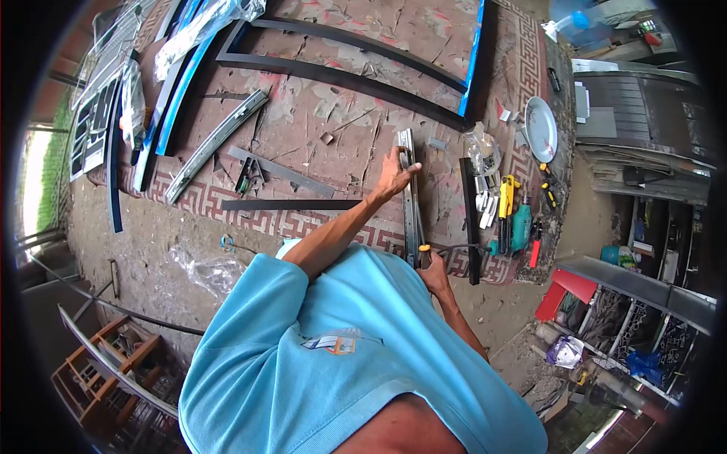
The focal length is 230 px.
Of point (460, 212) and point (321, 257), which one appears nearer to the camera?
point (321, 257)

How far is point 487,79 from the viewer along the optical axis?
1.890 ft

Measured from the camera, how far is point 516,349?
174.8 cm

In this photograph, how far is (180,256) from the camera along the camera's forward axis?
44.89 inches

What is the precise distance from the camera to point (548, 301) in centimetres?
163.8

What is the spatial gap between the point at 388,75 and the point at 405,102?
9.6cm

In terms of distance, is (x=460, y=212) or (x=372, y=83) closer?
(x=372, y=83)

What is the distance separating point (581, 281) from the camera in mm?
1549

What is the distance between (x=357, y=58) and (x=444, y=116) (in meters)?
0.287

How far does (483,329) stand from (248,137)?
79.72 inches

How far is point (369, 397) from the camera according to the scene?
0.449 feet

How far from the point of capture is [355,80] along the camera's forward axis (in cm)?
51.0

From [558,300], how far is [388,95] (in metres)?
2.339

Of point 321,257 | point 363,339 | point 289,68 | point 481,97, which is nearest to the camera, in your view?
point 363,339

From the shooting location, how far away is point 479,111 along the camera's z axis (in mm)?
592

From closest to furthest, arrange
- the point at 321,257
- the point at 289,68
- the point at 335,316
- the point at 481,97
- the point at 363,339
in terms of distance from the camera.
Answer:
1. the point at 363,339
2. the point at 335,316
3. the point at 321,257
4. the point at 289,68
5. the point at 481,97

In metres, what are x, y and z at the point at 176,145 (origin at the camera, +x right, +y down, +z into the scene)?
(-0.569, -0.228, 0.472)

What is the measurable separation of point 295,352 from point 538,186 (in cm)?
86.5

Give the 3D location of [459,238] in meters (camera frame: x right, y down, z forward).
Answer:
(0.256, 0.044, 0.639)

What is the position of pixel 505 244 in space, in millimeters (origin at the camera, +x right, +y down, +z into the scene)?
(390, 62, 593)

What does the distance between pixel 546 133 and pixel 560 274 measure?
5.622ft

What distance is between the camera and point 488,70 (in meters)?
0.572

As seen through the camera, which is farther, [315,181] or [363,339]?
[315,181]
